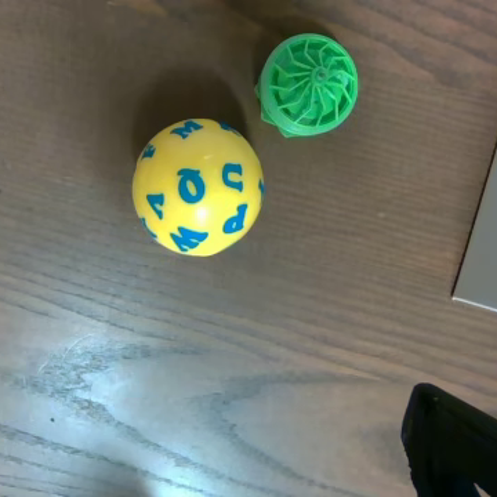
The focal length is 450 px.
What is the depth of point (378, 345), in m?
0.27
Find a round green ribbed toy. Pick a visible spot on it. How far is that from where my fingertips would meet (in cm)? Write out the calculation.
Where the fingertips would meet: at (180, 408), depth ≈ 9.5 cm
Round green ribbed toy: at (308, 84), depth ≈ 22.7 cm
Forward = object depth − fingertip depth = 22.7 − 9.5 = 13.2 cm
Right of the fingertips ≈ 6.4 cm
Down from the fingertips ≈ -11.7 cm
Total distance = √(forward² + right² + down²) = √(13.2² + 6.4² + (-11.7)²) = 18.8 cm
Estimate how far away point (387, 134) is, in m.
0.26
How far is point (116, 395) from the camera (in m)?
0.26
